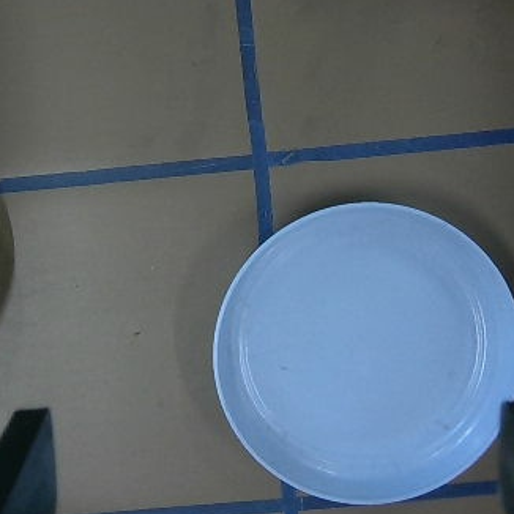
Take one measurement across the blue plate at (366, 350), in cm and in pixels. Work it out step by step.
Real size ≈ 20.3 cm
Edge pixels: (299, 489), (436, 216)
Size in the image = √((436 - 299)² + (489 - 216)²) = 305 px
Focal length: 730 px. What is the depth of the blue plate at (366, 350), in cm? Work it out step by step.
Distance = focal length · real size / size in the image = 730 · 20.3 / 305 = 48.6 cm
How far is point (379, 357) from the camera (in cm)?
49.2
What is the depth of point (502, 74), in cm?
48.1
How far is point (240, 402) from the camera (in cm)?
48.7
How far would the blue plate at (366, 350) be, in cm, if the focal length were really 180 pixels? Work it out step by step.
Distance = focal length · real size / size in the image = 180 · 20.3 / 305 = 12.0 cm
